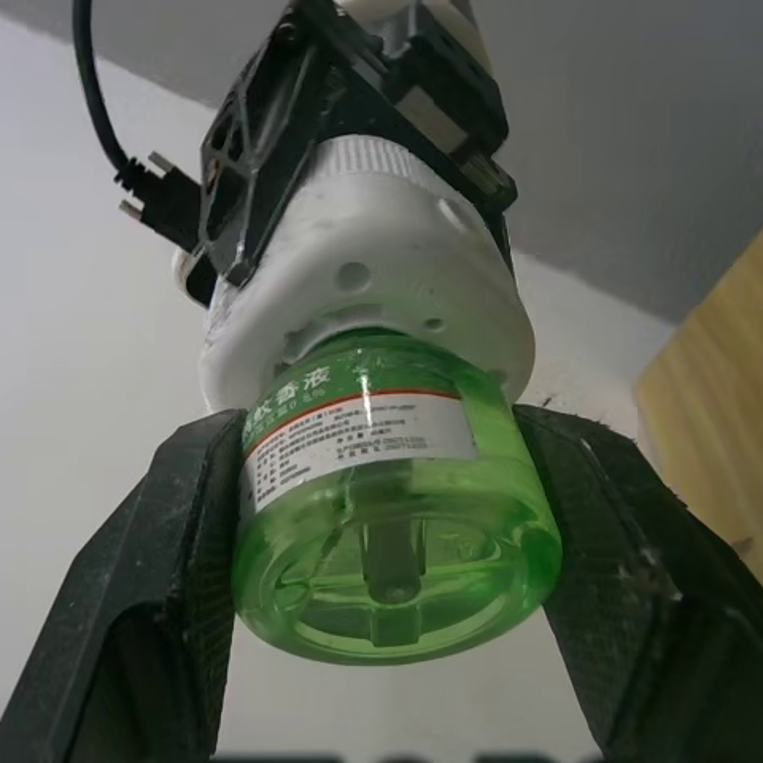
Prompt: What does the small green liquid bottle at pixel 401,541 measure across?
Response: Looks like 36 mm.

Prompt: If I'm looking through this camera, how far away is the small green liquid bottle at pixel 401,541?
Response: 71 mm.

